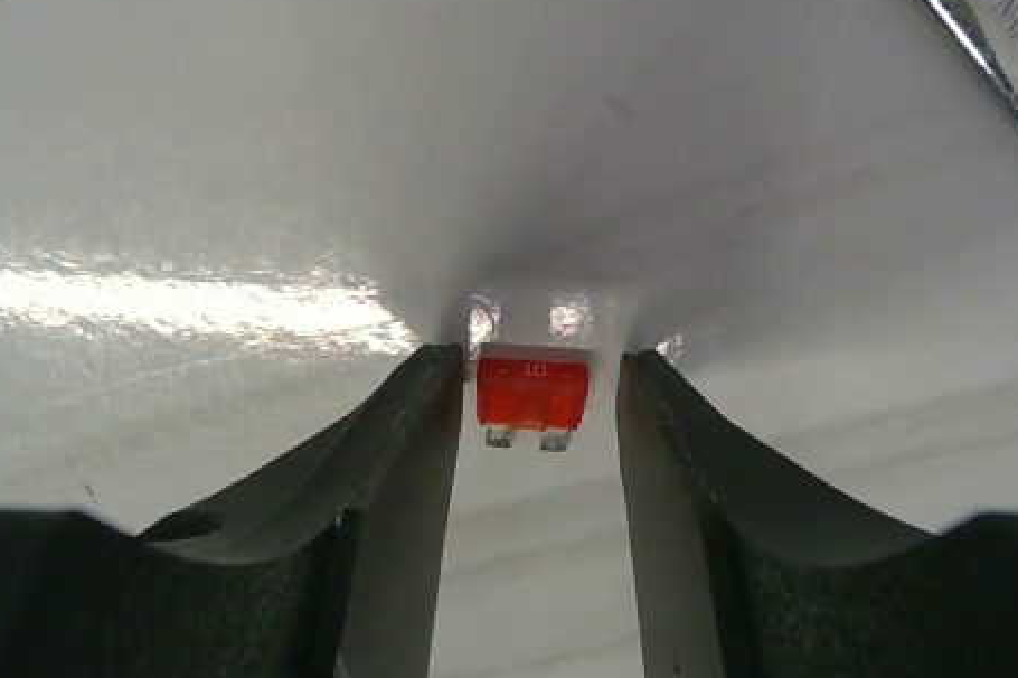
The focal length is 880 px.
<question>How far away from the viewer does the red fuse at 531,385 sit?</question>
<answer>14.8 cm</answer>
<question>From this photo, how wide is the red fuse at 531,385?</question>
<answer>1.8 cm</answer>
